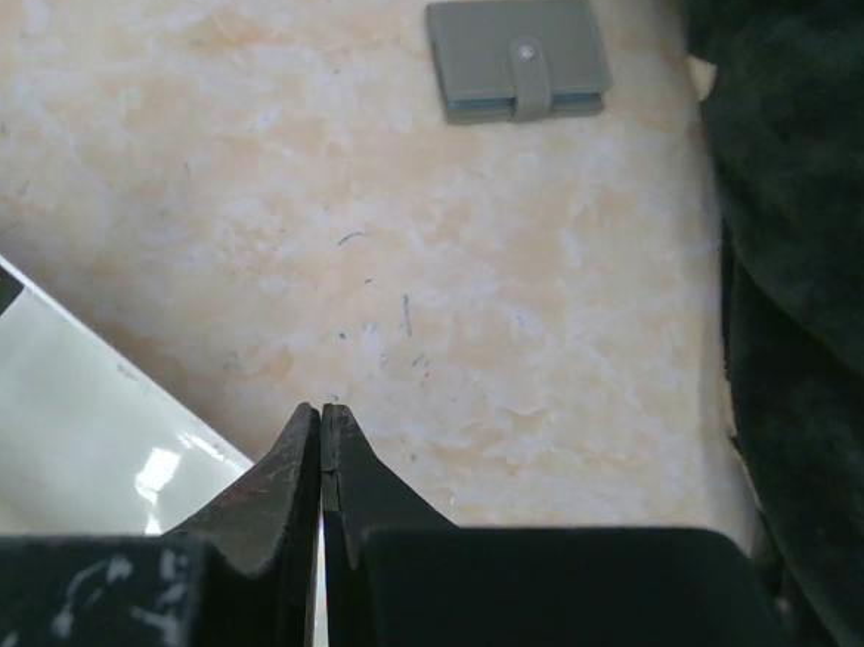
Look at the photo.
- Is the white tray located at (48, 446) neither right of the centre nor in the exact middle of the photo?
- yes
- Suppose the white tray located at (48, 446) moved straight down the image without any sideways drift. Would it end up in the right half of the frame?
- no
